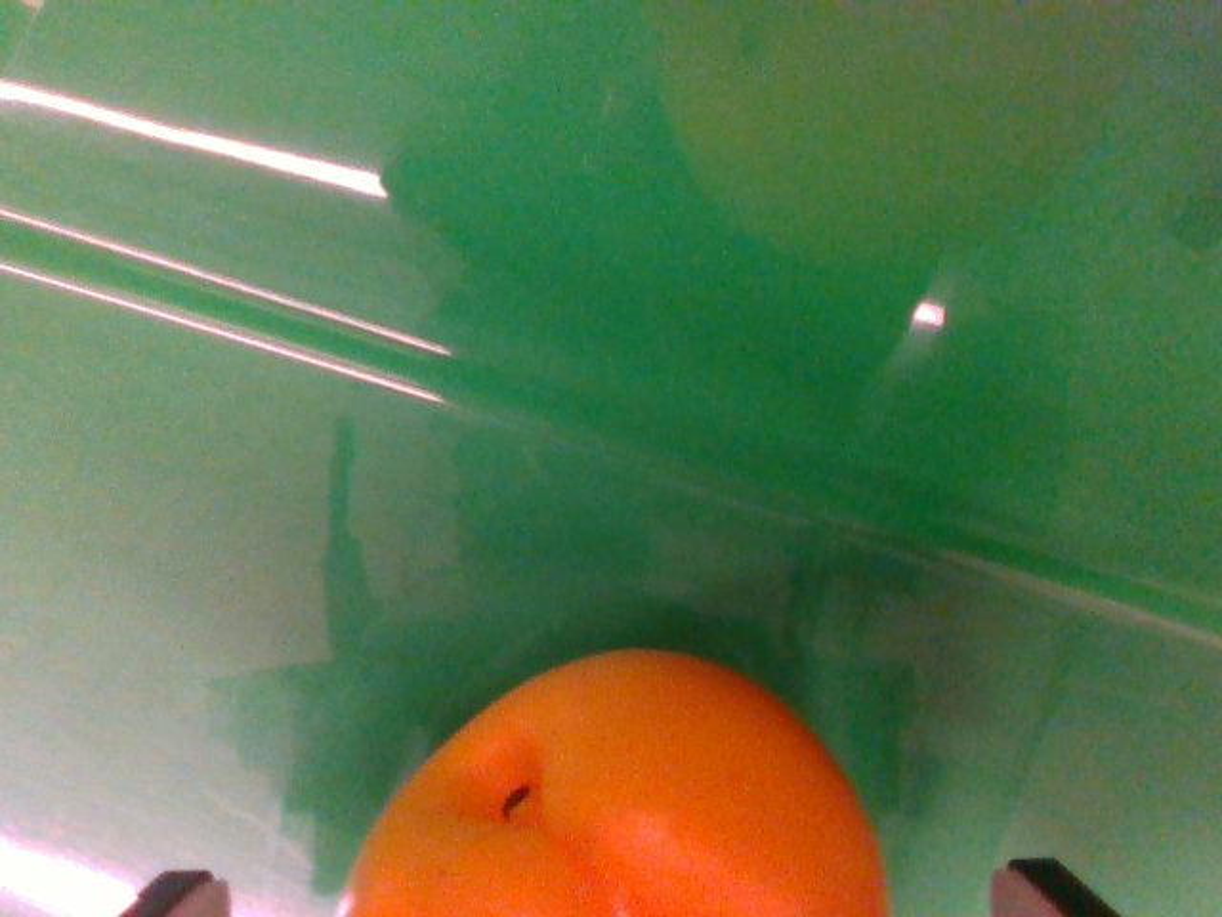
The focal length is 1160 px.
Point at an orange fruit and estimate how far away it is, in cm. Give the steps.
Pixel: (638, 782)
Edges: (407, 783), (850, 783)
Size in pixels = 850 - 407 = 443 px
True size ≈ 5.2 cm
Depth = focal length * true size / size in pixels = 1160 * 5.2 / 443 = 13.6 cm
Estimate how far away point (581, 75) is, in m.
0.16
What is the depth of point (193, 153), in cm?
16.1
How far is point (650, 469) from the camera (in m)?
0.17
